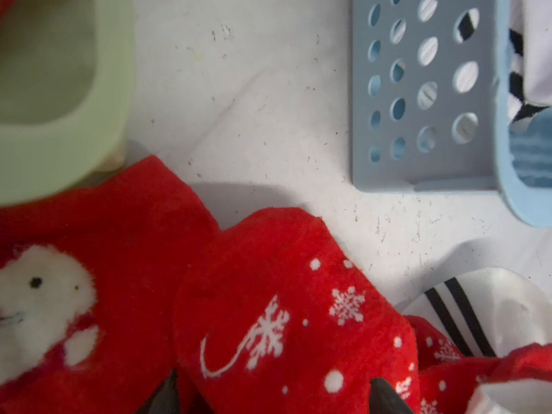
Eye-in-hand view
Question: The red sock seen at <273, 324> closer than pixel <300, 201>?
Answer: Yes.

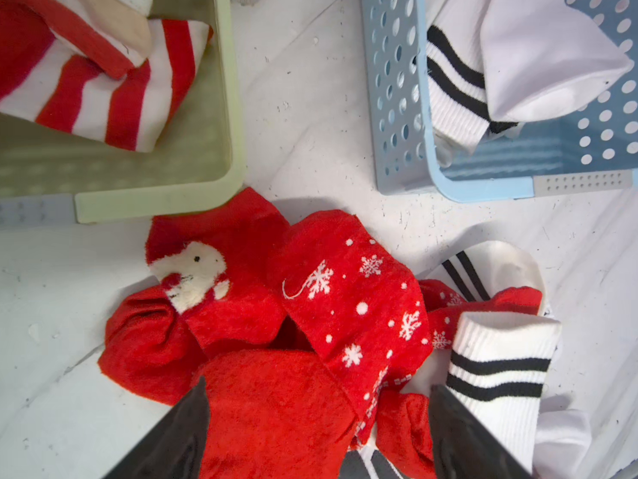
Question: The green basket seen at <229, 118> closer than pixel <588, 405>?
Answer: Yes.

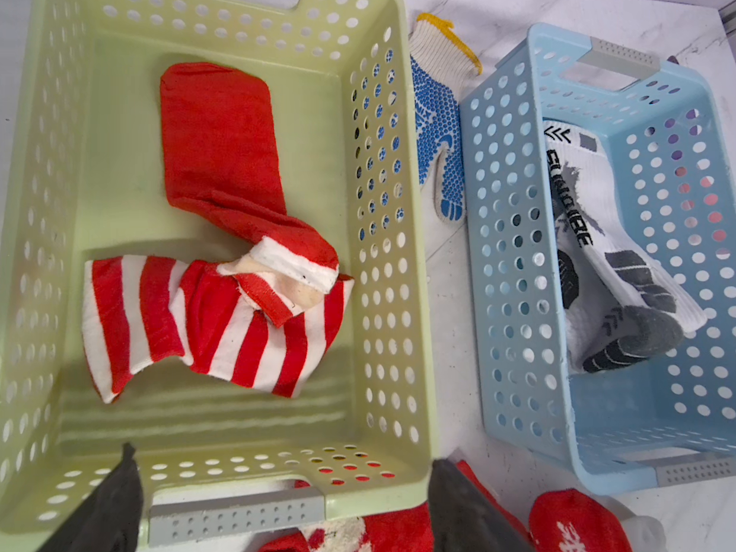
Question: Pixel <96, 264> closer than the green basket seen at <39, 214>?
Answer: No.

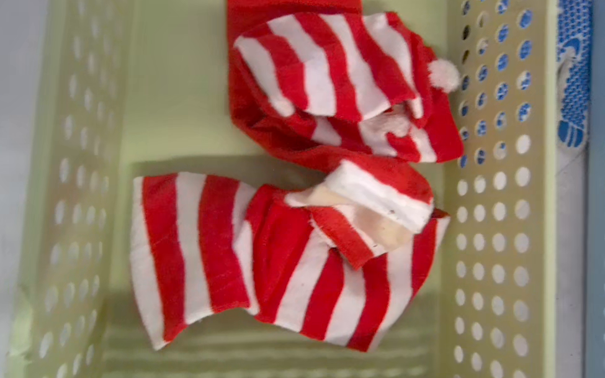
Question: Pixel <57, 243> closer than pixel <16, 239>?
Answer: Yes.

